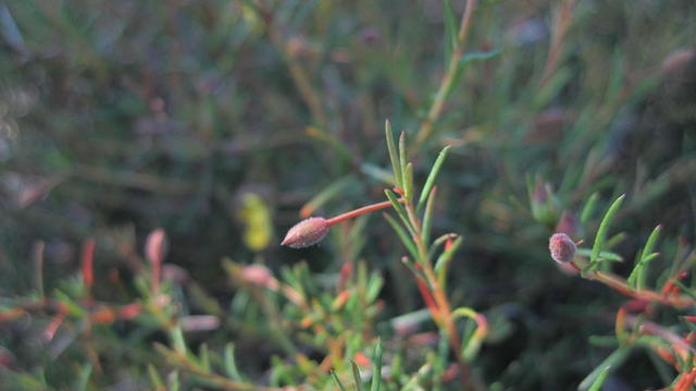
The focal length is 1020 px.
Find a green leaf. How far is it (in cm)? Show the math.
Location: (604, 230)
Edges: (589, 266), (623, 194)
Apparent size = sqrt((623 - 589)^2 + (266 - 194)^2) = 80 px
Actual size ≈ 1.1 cm
Distance from the camera = focal length * actual size / apparent size = 1020 * 1.1 / 80 = 14.0 cm
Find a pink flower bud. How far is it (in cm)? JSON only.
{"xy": [307, 232], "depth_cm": 14.6}
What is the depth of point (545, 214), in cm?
15.7
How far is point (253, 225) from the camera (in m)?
0.21
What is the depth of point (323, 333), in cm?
17.7
